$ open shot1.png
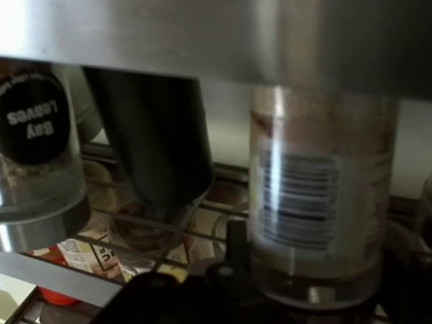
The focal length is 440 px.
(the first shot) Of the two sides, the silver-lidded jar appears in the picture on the left.
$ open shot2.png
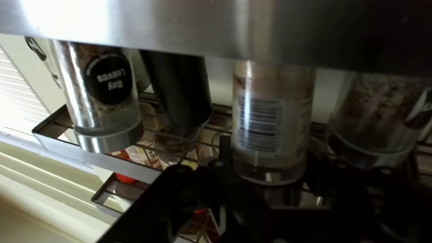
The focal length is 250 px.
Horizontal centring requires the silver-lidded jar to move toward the right.
